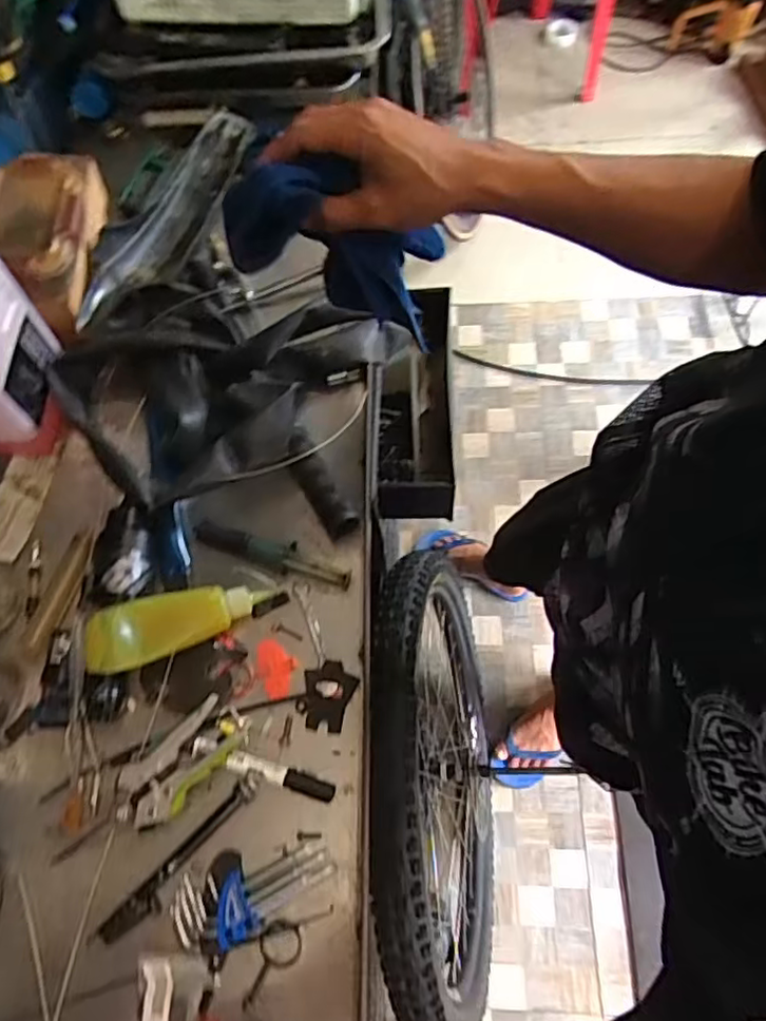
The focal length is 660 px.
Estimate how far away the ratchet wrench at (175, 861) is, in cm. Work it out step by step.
Opposite edges: (257, 786), (103, 944)
Actual size parallel to the image plane: about 18.4 cm
Size in pixels = sqrt((257 - 103)^2 + (944 - 786)^2) = 221 px
Distance = focal length * actual size / size in pixels = 660 * 18.4 / 221 = 55.0 cm
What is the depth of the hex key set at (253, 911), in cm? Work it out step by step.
Opposite edges: (174, 934), (330, 854)
Actual size parallel to the image plane: about 14.2 cm
Size in pixels = sqrt((330 - 174)^2 + (934 - 854)^2) = 175 px
Distance = focal length * actual size / size in pixels = 660 * 14.2 / 175 = 53.6 cm
